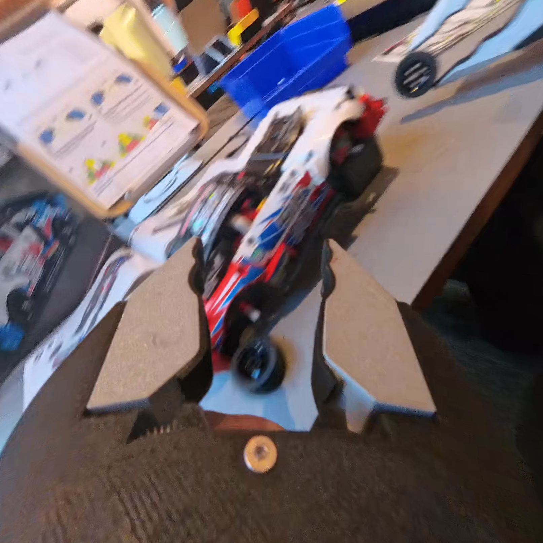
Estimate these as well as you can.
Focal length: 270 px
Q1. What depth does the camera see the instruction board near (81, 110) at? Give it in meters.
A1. Roughly 0.542 meters from the viewpoint.

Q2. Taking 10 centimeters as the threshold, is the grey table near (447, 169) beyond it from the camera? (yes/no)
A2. Yes.

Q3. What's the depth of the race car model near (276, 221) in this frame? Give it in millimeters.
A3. The race car model near (276, 221) sits about 213 millimeters away.

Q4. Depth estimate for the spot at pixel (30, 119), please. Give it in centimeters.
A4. About 51.3 centimeters from the camera.

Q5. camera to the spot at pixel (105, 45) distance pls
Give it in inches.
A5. Depth: 22.8 inches.

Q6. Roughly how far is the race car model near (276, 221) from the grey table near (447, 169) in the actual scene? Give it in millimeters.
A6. Roughly 162 millimeters.

